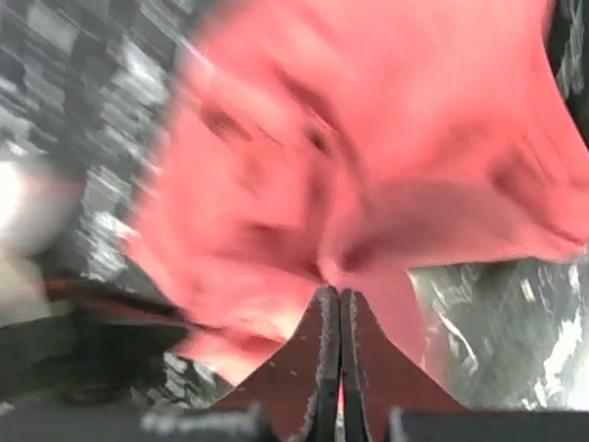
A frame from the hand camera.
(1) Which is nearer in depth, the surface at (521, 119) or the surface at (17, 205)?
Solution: the surface at (17, 205)
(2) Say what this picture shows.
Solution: A gripper is over a crumpled red cloth, possibly a garment, lying on a dark surface with pale streaks.
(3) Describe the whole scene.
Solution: A wrinkled red or coral cloth is spread over a dark grey surface with white, marble-like streaks. A gripper's dark jaws come in from the bottom edge, and a blurry dark and pale object is at the left. The image is somewhat blurred, especially on the left.
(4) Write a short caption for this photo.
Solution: Gripper over crumpled red cloth
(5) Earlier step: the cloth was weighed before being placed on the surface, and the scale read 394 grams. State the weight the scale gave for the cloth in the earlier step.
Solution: 394 grams
